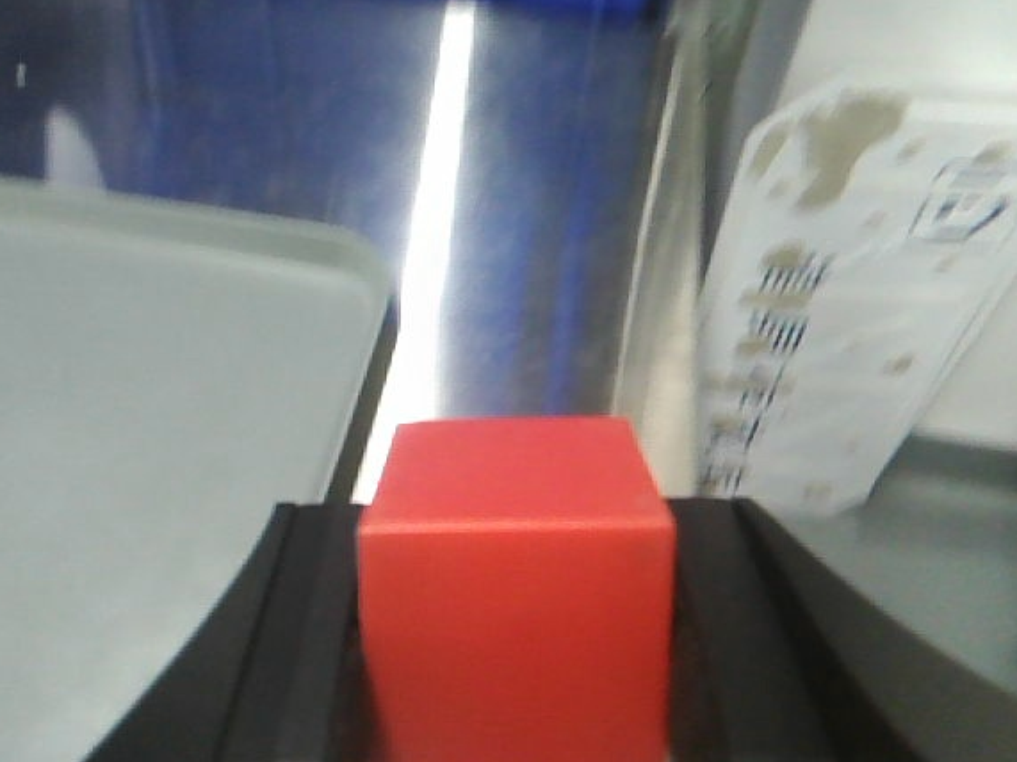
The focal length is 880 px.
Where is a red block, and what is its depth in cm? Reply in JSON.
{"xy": [519, 535], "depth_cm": 9.0}
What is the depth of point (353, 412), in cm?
31.4
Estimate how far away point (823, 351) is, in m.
0.933
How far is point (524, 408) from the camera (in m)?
0.332
